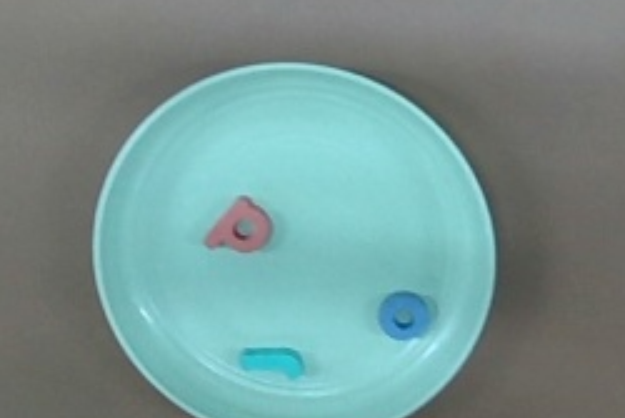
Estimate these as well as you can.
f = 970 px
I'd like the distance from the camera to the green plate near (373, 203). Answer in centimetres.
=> 49.4
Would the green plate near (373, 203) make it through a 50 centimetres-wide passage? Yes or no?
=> Yes.
